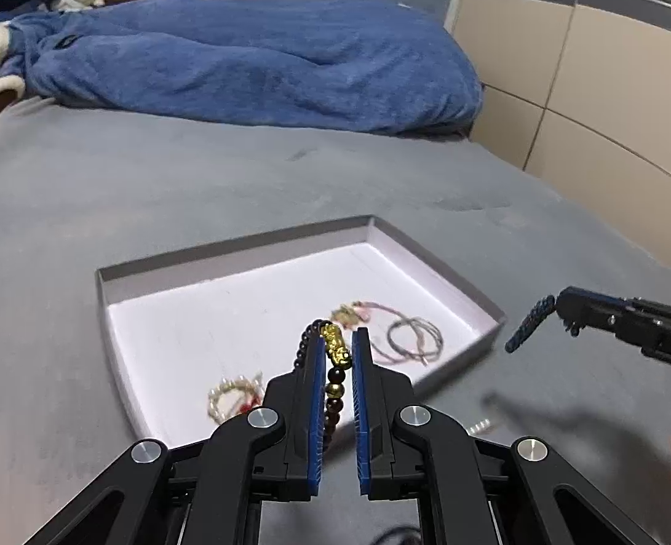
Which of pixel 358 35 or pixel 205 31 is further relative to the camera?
pixel 358 35

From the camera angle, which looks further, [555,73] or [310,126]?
[555,73]

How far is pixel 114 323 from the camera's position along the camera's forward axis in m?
0.258

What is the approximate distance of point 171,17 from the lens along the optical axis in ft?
2.823

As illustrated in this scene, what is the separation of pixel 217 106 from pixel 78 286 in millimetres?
685

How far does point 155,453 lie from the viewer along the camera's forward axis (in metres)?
0.063

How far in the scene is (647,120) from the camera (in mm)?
918

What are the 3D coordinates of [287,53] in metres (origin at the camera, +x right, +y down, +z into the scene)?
(-0.132, -0.587, 0.894)

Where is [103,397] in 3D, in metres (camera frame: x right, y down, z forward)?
(-0.153, 0.085, 0.208)

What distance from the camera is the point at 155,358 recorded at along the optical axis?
0.244m

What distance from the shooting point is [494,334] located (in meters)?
0.305

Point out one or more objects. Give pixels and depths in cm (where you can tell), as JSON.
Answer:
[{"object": "pearl bar", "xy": [480, 424], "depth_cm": 25.2}, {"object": "pink cord bracelet", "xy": [395, 330]}, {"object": "grey tray", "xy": [488, 322]}, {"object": "dark bead bracelet", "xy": [334, 401]}]

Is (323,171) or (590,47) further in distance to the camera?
(590,47)

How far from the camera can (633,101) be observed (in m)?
0.948

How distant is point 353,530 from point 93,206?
0.433 metres

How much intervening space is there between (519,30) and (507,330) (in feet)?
5.580

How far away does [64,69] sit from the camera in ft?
2.053

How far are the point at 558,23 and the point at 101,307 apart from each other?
5.967ft
